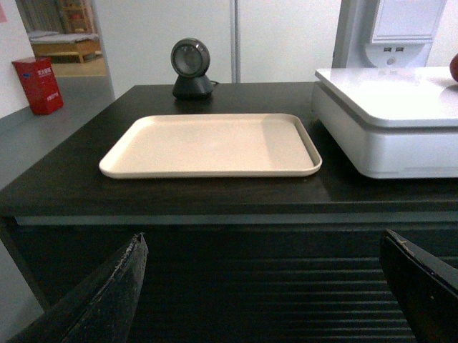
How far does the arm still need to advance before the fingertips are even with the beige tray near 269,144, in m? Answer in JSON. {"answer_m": 0.349}
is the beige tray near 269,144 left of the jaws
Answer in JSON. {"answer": false}
